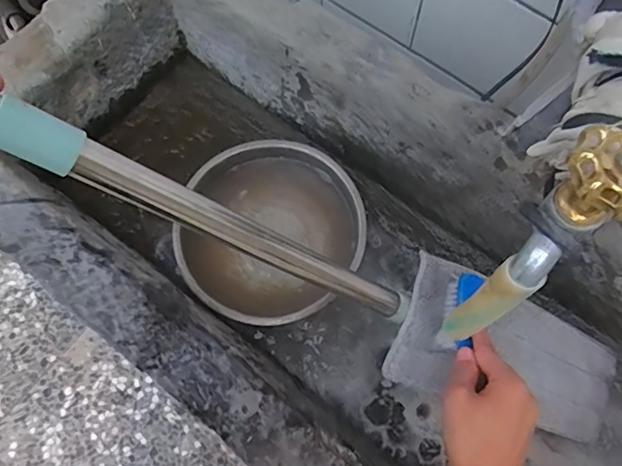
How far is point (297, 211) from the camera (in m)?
0.646
